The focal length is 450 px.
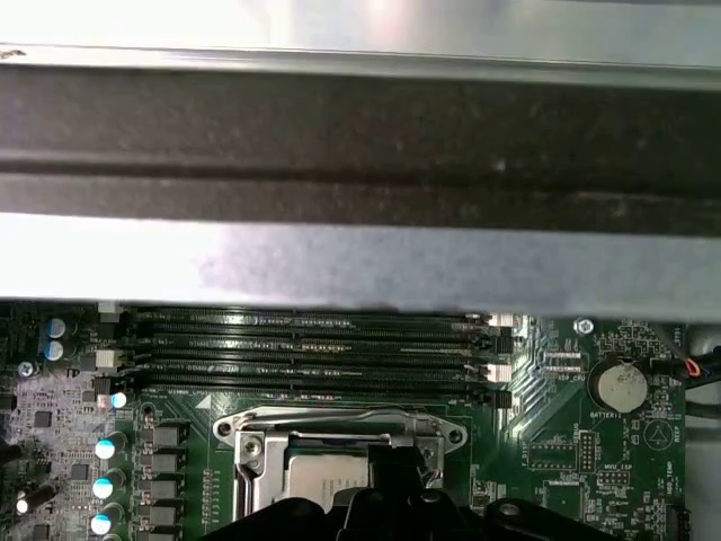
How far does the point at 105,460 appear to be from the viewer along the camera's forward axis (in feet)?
0.59

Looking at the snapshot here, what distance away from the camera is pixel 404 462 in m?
0.13

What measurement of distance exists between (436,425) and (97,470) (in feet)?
0.46

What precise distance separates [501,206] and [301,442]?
16.3cm

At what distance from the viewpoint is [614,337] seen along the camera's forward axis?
184 mm

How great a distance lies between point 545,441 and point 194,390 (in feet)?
0.48

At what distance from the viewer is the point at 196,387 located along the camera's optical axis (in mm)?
181

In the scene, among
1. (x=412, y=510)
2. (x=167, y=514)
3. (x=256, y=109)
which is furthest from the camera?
(x=167, y=514)

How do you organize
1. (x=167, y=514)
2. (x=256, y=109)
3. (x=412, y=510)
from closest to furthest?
(x=256, y=109) < (x=412, y=510) < (x=167, y=514)

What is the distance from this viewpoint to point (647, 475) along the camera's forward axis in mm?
182

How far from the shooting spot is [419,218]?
0.04 metres

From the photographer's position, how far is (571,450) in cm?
18.2

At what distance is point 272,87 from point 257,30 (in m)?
0.21

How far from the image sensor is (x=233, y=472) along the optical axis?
6.96 inches

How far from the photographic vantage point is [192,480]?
0.591 ft

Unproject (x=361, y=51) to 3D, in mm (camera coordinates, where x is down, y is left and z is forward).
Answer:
(-110, 0, 216)

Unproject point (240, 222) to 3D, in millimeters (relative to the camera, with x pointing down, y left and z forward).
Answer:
(-4, 10, 36)

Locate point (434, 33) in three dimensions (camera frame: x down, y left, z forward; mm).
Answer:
(-119, -36, 216)

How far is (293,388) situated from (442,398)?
6.1 cm

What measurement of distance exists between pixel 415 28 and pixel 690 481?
0.24 meters

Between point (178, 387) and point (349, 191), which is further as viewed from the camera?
point (178, 387)

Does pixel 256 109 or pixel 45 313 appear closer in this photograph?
pixel 256 109

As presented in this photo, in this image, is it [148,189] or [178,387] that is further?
[178,387]
